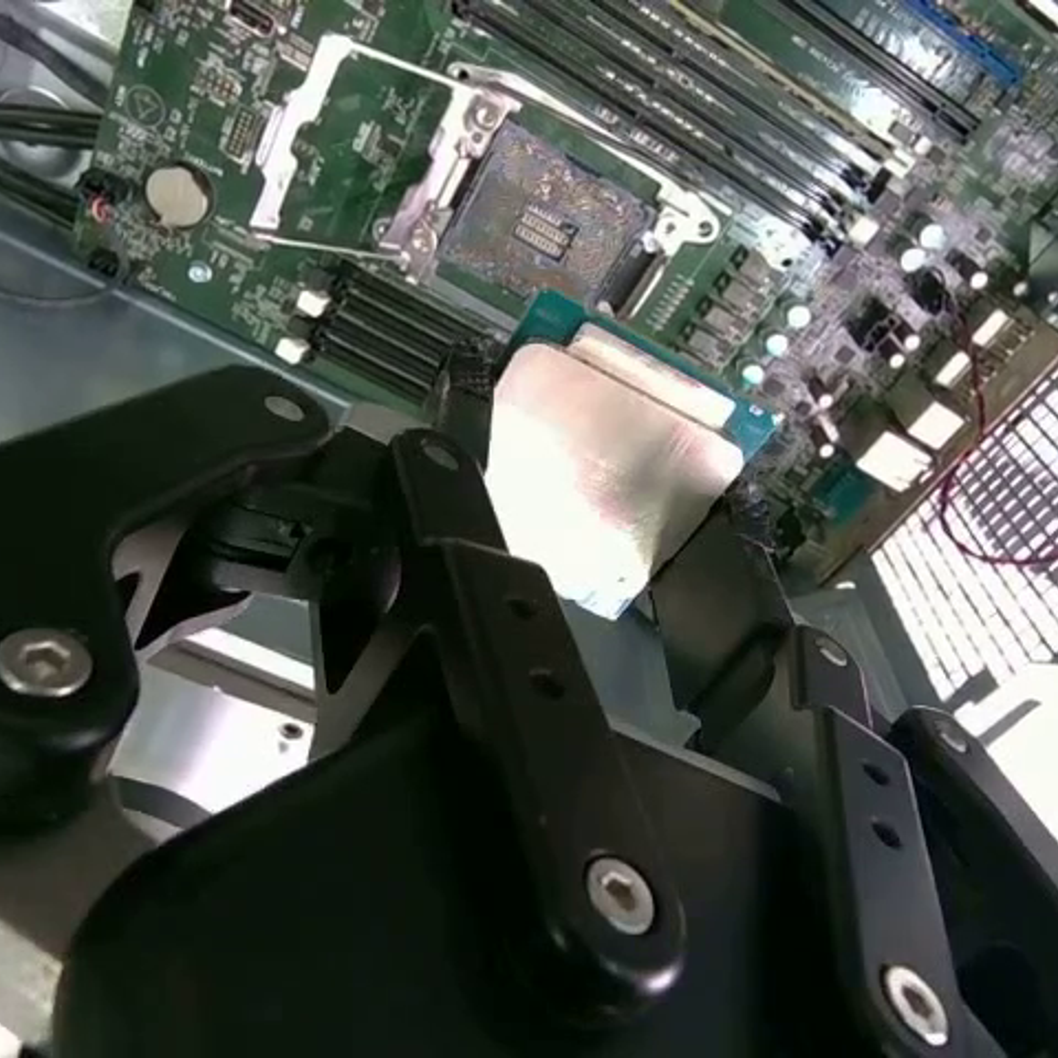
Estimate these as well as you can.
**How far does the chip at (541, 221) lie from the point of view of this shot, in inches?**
11.6 in from the camera.

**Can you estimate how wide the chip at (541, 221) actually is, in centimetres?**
About 5.5 cm.

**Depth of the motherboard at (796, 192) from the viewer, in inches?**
It's 11.3 in away.

